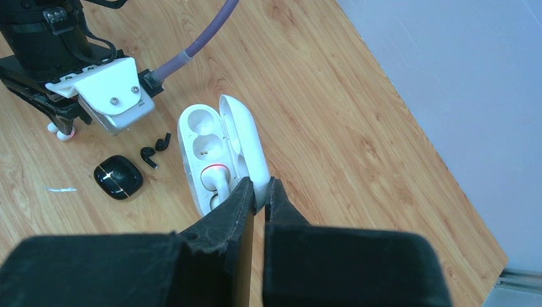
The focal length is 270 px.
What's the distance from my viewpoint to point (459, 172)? 55.9 cm.
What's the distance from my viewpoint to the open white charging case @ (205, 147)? 15.1 cm.
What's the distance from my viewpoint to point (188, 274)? 4.0 cm.
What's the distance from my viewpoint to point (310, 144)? 46.8 cm.
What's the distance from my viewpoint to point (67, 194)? 32.7 cm.
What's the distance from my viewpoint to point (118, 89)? 21.4 cm.
